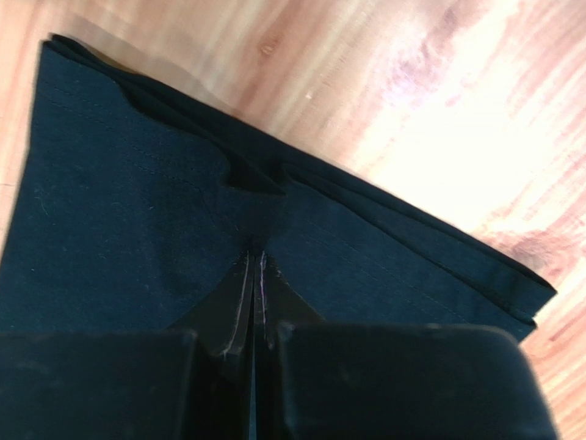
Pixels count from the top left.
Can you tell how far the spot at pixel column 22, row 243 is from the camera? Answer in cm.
20.2 centimetres.
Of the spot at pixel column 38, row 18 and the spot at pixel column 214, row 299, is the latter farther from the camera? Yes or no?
No.
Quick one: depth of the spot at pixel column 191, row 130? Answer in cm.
17.4 centimetres.
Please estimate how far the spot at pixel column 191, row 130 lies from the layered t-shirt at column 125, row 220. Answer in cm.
6.0 centimetres.
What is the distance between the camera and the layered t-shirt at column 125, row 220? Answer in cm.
19.2 centimetres.
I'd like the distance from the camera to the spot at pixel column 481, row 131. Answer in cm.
17.0 centimetres.
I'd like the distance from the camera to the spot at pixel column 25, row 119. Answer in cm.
17.9 centimetres.
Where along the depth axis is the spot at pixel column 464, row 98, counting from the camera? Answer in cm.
16.6 centimetres.
